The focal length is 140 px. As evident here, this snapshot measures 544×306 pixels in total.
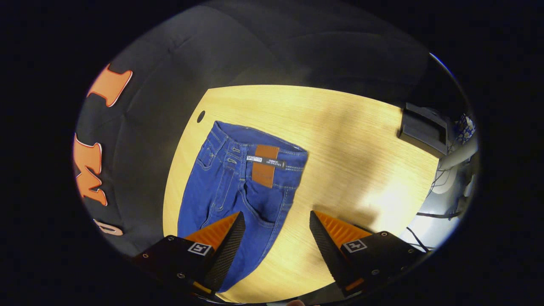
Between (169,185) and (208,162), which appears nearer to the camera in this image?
(208,162)

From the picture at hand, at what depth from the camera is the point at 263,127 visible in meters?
0.221

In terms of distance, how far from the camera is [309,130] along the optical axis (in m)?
0.173

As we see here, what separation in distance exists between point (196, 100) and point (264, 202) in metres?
0.518

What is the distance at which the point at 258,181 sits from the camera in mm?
185

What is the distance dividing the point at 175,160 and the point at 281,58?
617mm

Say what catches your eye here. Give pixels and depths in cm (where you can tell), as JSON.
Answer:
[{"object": "dark box", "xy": [422, 127]}, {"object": "jeans", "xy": [244, 174], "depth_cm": 19.7}]

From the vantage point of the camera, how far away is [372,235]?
6.2cm

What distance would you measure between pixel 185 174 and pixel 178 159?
0.421 ft

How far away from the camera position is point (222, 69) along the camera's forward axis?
39.7 cm

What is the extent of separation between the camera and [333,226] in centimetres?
9.5

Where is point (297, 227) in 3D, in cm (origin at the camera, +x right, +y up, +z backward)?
(3.1, -10.0, -14.6)

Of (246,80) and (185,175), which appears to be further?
(246,80)

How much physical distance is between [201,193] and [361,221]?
0.305 metres

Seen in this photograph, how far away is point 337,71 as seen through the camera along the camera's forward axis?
39.6 cm

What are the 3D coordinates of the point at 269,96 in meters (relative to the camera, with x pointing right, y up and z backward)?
(-0.006, 0.127, -0.235)

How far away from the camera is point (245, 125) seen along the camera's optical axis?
0.250m
